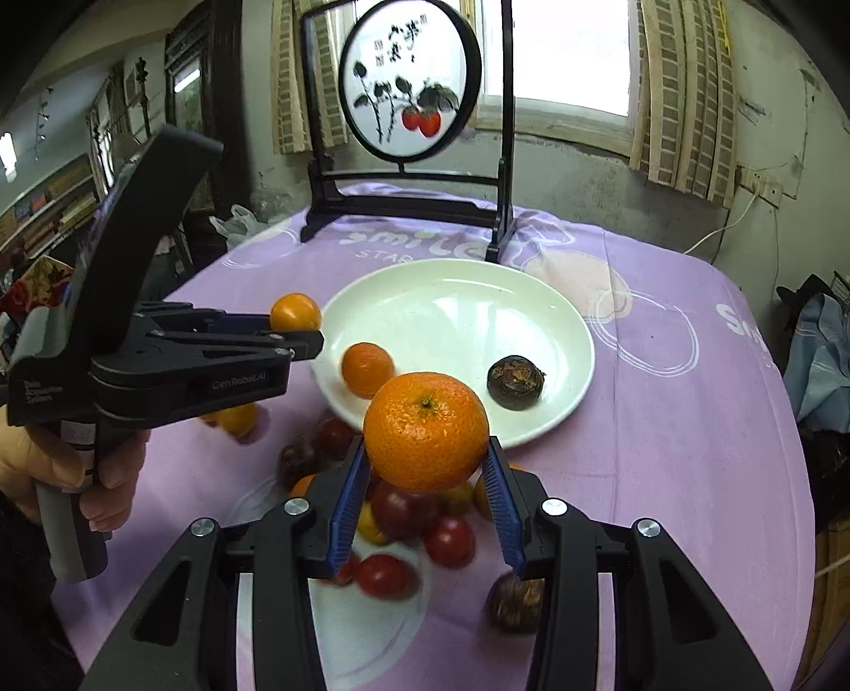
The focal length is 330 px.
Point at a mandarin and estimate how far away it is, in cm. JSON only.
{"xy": [426, 430], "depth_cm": 9.6}
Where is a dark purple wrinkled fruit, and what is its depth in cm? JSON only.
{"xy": [515, 380], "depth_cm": 24.4}
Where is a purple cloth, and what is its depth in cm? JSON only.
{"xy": [683, 430], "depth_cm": 22.2}
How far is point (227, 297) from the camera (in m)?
0.41
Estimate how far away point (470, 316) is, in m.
0.34
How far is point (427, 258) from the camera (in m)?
0.44
